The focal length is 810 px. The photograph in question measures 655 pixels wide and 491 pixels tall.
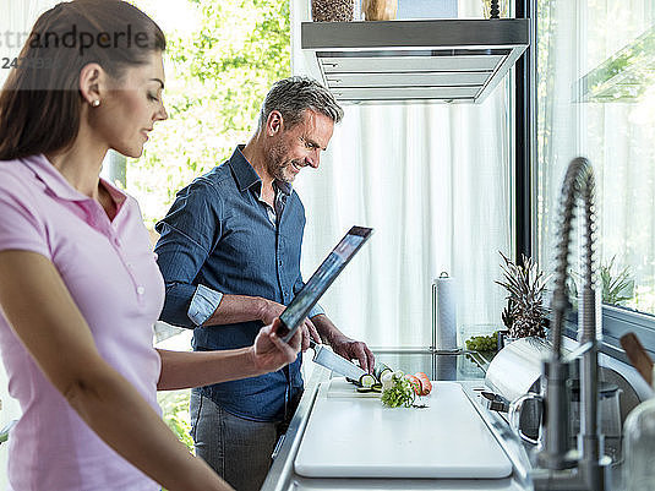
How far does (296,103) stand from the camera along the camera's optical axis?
1.86 metres

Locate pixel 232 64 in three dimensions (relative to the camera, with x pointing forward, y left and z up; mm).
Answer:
(3085, 362, 686)

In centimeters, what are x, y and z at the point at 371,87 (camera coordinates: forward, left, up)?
(201, -11, 39)

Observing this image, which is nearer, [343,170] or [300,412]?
[300,412]

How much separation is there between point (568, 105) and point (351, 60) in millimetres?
661

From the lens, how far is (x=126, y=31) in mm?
996

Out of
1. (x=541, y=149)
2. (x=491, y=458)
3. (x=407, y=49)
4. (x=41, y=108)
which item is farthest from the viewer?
(x=541, y=149)

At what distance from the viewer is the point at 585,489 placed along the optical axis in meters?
0.70

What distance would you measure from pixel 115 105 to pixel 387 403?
2.83ft

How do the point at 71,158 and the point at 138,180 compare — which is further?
the point at 138,180

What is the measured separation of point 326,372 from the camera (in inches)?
79.2

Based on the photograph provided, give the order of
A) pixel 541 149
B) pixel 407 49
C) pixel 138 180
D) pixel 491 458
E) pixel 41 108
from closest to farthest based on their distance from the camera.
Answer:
pixel 41 108
pixel 491 458
pixel 407 49
pixel 541 149
pixel 138 180

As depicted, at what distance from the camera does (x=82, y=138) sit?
980 mm

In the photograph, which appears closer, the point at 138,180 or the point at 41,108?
the point at 41,108

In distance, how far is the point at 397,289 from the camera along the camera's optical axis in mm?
2689

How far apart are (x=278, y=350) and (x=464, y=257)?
150 centimetres

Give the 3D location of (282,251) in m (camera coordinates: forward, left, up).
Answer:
(1.88, 0.10, -0.01)

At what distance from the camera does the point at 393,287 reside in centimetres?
269

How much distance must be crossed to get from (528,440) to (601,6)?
3.22 ft

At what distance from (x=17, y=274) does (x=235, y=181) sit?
102 centimetres

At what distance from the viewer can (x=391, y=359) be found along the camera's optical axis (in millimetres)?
2254

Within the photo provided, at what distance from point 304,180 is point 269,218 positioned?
0.83m

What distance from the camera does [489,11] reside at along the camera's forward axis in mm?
1902
